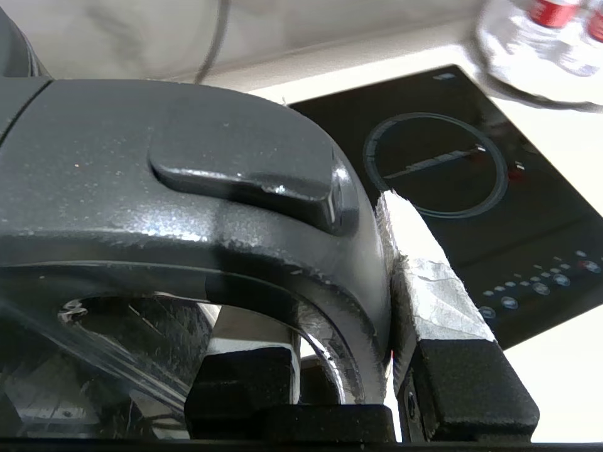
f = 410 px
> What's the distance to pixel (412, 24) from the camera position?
The camera is 66.6 cm from pixel (412, 24).
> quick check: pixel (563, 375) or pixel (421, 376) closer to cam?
Pixel (421, 376) is closer.
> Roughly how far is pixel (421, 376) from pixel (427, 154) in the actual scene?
I'd say 54.7 cm.
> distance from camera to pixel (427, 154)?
That's 58.2 cm.
